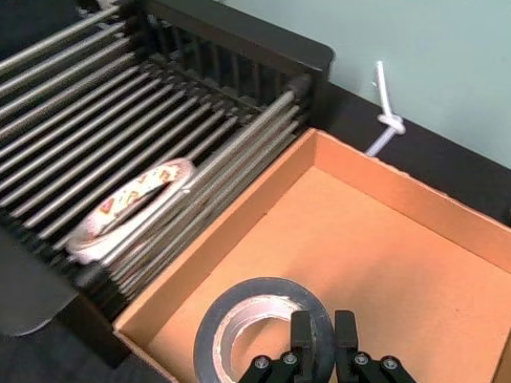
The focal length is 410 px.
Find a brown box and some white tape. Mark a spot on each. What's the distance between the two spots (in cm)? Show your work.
Brown box: pixel (450, 293), depth ≈ 28.7 cm
White tape: pixel (106, 216), depth ≈ 29.3 cm
Offset in the image plane ≈ 24.9 cm
Depth offset = 29.3 − 28.7 = 0.6 cm
Distance = √(offset in the image plane² + depth offset²) = √(24.9² + 0.6²) = 24.9 cm
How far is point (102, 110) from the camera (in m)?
0.38
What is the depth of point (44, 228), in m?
0.30
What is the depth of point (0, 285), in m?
0.18
